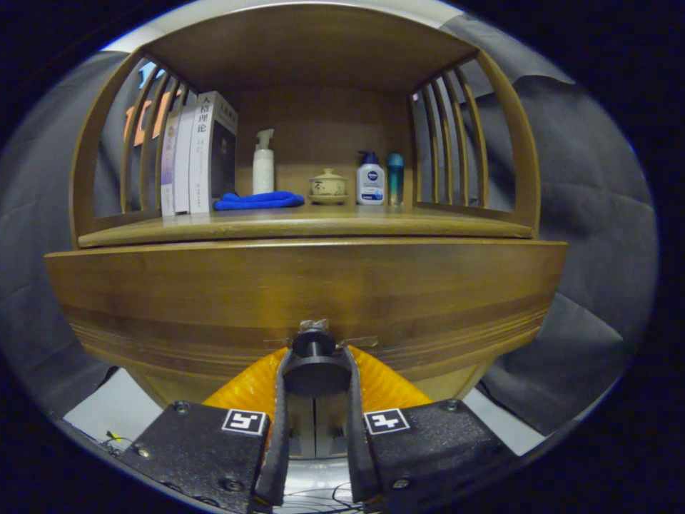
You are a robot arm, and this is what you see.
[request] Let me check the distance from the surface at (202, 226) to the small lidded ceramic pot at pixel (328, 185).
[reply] Roughly 32.4 cm
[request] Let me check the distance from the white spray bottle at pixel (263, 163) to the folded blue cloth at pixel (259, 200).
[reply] Roughly 12.1 cm
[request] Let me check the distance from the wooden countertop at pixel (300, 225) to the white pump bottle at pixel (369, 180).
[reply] Roughly 36.9 cm
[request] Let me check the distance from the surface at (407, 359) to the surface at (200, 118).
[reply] Roughly 46.8 cm
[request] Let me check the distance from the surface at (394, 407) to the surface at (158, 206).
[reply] Roughly 42.8 cm
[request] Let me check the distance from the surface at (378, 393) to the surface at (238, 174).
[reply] Roughly 52.0 cm
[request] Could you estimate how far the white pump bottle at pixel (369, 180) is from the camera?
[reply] Roughly 45.2 cm
